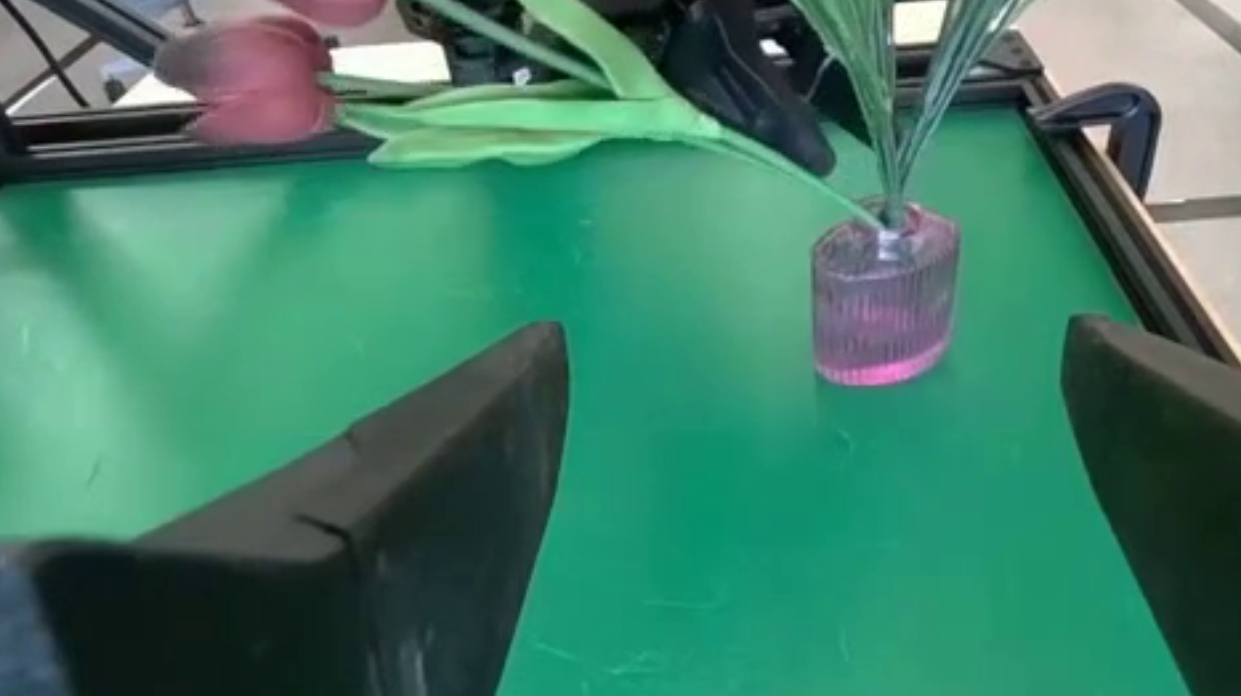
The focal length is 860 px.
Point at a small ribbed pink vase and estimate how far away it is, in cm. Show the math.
Location: (883, 274)
Edges: (814, 294), (952, 294)
Span in pixels = 952 - 814 = 138 px
Real span ~ 6.4 cm
Distance from the camera = focal length * real span / span in pixels = 860 * 6.4 / 138 = 39.9 cm
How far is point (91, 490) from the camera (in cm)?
38.6
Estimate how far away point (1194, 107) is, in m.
2.237
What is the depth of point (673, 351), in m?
0.430
